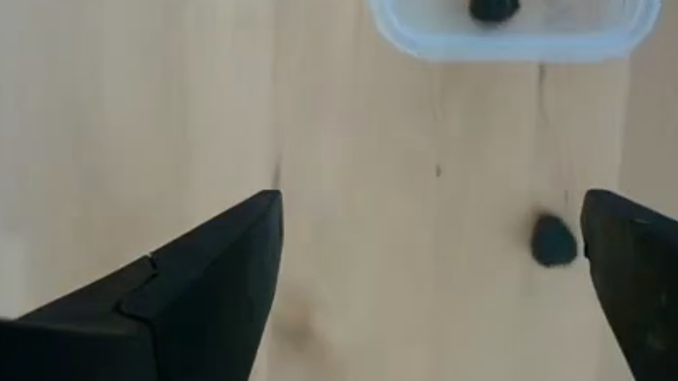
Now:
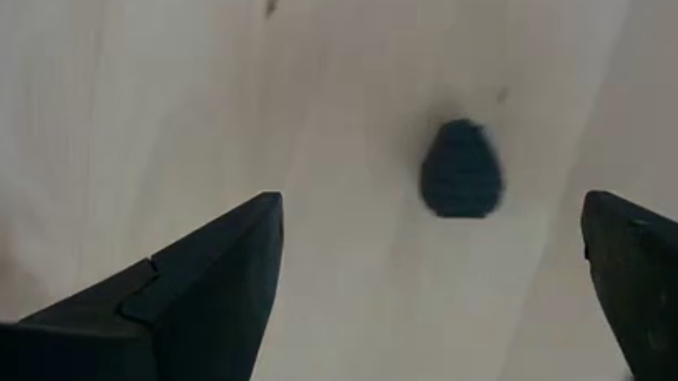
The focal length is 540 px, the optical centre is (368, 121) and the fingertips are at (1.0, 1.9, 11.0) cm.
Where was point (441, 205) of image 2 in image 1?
[545, 261]
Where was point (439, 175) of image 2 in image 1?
[541, 246]
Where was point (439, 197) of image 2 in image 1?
[543, 256]
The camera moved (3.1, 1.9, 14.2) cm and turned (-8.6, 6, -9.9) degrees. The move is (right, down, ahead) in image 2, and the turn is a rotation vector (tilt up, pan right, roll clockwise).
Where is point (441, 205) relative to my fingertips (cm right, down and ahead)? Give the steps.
Match in image 1: (545, 261)
Lens distortion: small, but the point shifts too little to triangulate reliably
Depth by eye ~ 14.8 cm
Right of the camera = (x - centre x) * depth / focal length = (441 - 368) * 14.8 / 540 = 2.0 cm
Down from the camera = (y - centre y) * depth / focal length = (205 - 121) * 14.8 / 540 = 2.3 cm
From the fingertips = (right, down, depth) - fingertips = (2.0, 2.3, 14.8) - (1.0, 1.9, 11.0) = (1.0, 0.4, 3.8) cm
Between the fingers? no
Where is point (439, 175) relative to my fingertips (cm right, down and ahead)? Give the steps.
Match in image 1: (541, 246)
Lens distortion: small
Corrected for the turn = (541, 246) rotated by (8.6, -6, 9.9) degrees = (461, 183)
Parallax in x = 461 - 439 = 22 px
Pixels from centre = 461 - 368 = 93 px
Depth = (focal length * move right - pixels from centre * move ahead) / parallax = (540 * 3.1 - 93 * 14.2) / 22 = (1674 - 1320.6) / 22 = 353.4 / 22 = 16.1 cm
Right of the camera = (x - centre x) * depth / focal length = (439 - 368) * 16.1 / 540 = 2.1 cm
Down from the camera = (y - centre y) * depth / focal length = (175 - 121) * 16.1 / 540 = 1.6 cm
From the fingertips = (right, down, depth) - fingertips = (2.1, 1.6, 16.1) - (1.0, 1.9, 11.0) = (1.1, -0.3, 5.1) cm
Between the fingers? no
